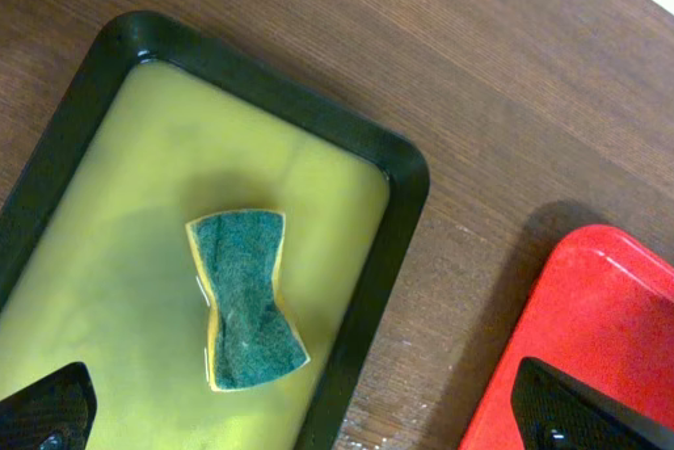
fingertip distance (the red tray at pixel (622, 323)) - 0.315 m.
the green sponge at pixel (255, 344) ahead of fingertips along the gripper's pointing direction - 0.102 m.
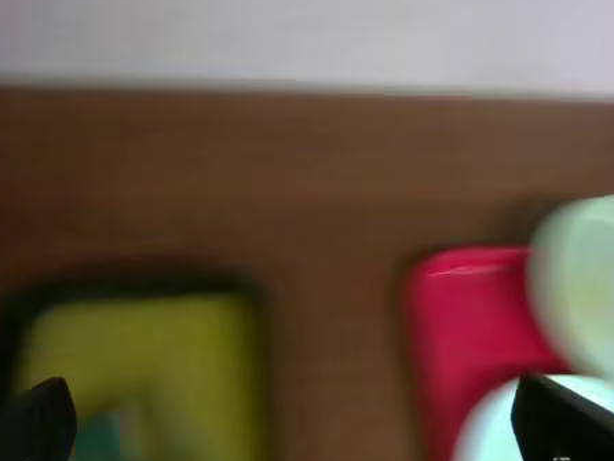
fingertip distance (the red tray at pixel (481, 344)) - 0.334 m.
